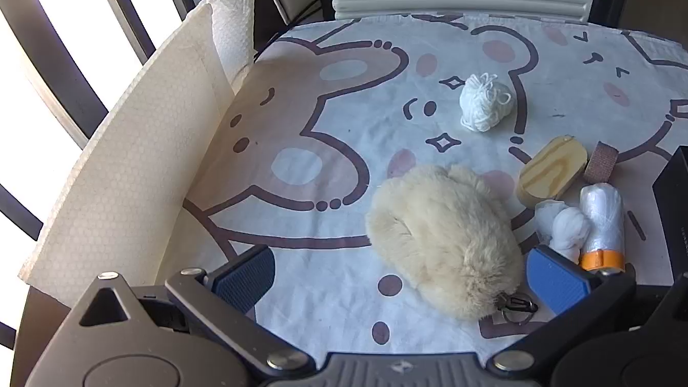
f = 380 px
Shifting the white yarn ball which way, right or left in the camera view, would widen the horizontal gap between it and the brown tape roll? Format: JSON
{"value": "left"}
A hand sweeping in sideways from the left side of the frame would come level with which one first, the white yarn ball or the brown tape roll? Format: JSON
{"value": "the white yarn ball"}
If the wooden oval block at pixel x=551, y=177 tows the cream fluffy keychain toy behind it, which way is the pair heading in the image, right or left? Format: JSON
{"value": "right"}
If a tracker's offset is estimated x minus true x (rightward positive), and it put the estimate on the wooden oval block at pixel x=551, y=177 when the truth was the cream fluffy keychain toy, is the offset negative or positive? Format: JSON
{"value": "positive"}
